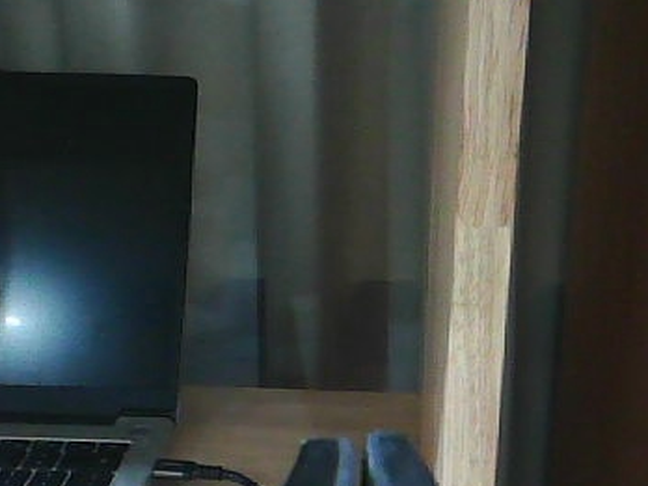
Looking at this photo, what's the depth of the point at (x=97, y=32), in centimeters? 65.4
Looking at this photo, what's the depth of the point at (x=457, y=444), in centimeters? 30.1
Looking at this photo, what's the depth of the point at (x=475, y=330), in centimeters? 28.8
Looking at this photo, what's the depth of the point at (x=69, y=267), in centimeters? 57.9
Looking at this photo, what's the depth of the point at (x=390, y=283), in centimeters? 70.2
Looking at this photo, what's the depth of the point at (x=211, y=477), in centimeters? 51.1
